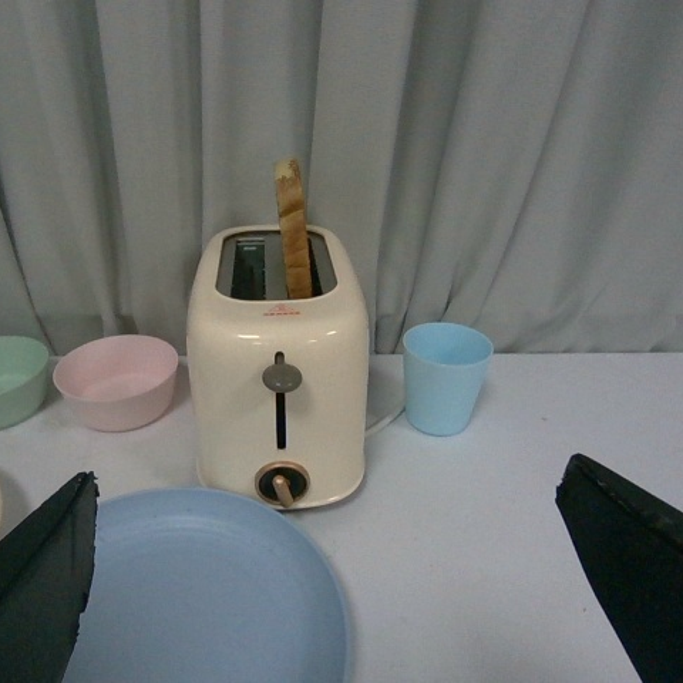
- the toaster along-axis offset from fingertips: 23.0 centimeters
- the light blue plate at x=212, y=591 depth (from camera): 37.6 centimeters
- in-hand camera vertical offset from the tool axis to the light blue plate: 25.8 centimeters down
